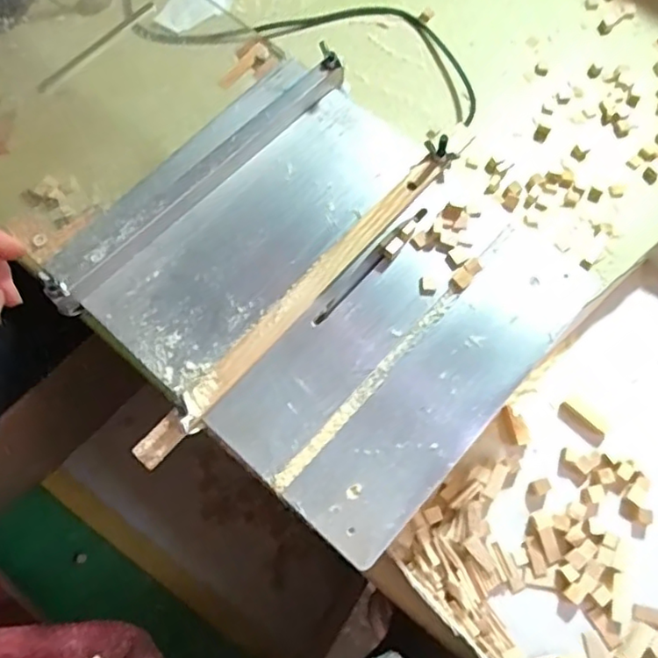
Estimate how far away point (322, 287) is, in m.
0.355
